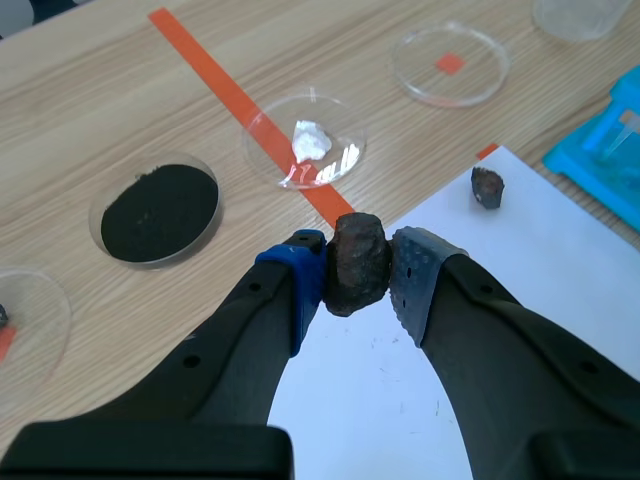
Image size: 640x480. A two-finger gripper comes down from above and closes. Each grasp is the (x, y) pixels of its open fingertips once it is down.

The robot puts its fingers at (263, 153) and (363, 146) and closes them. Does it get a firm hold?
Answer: Yes

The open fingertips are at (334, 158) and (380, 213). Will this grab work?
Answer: No

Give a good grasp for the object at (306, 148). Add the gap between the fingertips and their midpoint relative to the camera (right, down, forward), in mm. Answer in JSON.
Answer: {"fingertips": [[279, 149], [345, 142]], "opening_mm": 48, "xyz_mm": [-8, -73, 284]}

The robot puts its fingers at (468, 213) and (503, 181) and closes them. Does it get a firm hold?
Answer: Yes

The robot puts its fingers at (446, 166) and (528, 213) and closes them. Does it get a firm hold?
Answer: Yes

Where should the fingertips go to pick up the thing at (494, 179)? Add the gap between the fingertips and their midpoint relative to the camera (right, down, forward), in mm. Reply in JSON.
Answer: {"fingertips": [[439, 207], [519, 173]], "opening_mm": 62, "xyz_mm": [103, -38, 258]}

